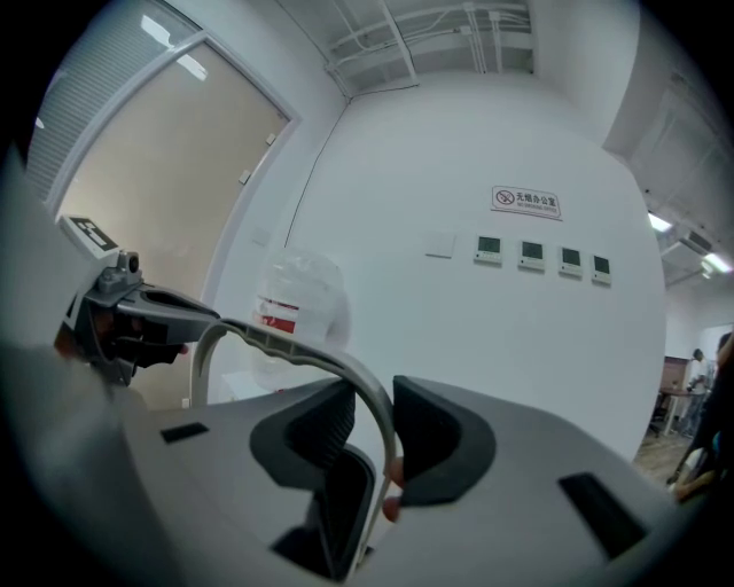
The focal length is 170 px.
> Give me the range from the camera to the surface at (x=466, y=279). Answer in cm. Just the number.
47.8
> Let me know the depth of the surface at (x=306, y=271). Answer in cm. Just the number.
44.3
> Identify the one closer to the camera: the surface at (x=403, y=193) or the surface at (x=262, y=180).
surface at (x=403, y=193)
